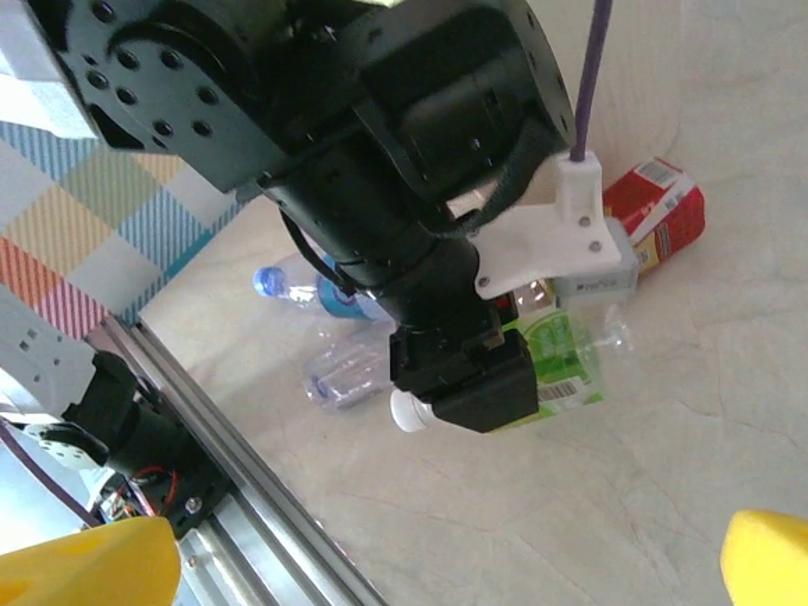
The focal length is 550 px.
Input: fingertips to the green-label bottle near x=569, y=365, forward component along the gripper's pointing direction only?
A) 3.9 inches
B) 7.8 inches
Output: B)
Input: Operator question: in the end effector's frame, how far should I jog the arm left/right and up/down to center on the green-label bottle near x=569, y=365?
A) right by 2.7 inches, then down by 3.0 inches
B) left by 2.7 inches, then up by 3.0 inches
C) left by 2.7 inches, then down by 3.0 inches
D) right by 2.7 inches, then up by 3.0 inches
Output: A)
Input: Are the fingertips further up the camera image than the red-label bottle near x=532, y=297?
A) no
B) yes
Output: A)
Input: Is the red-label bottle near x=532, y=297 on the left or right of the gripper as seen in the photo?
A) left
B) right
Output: B)
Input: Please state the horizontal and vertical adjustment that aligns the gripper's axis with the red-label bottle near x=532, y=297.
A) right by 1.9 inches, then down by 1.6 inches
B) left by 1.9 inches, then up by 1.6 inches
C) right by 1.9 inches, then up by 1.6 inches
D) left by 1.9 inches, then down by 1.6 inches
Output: A)
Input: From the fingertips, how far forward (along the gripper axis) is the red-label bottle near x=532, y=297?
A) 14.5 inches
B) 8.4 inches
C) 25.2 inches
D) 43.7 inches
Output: B)
